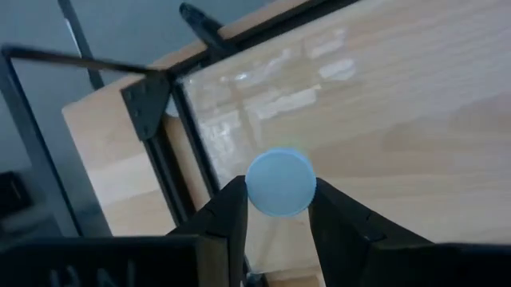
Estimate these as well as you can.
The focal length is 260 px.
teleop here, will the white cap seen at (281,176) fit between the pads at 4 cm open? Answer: yes
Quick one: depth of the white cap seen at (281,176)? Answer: ~9.4 cm
